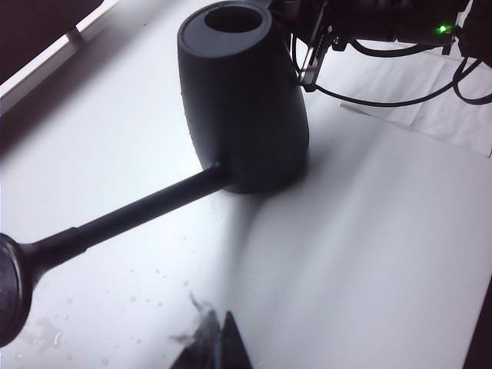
[INFO] tool tip to the can at (246, 107): 0.25m
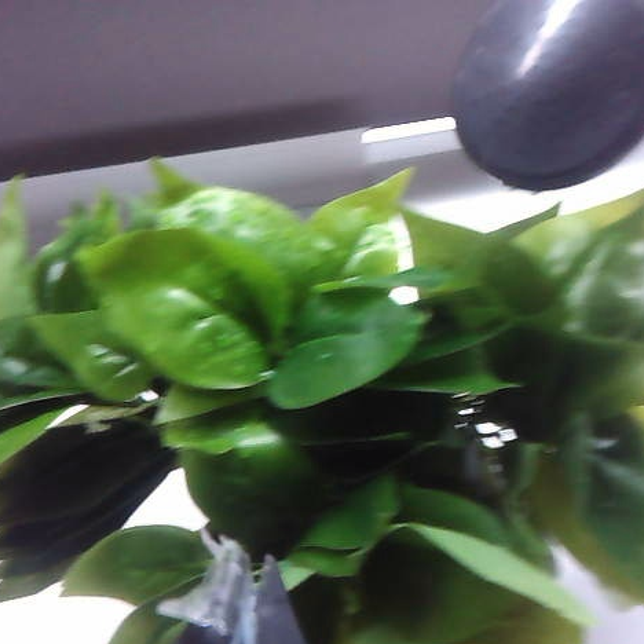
[INFO] tool tip to the leaves at (273, 343): 0.12m
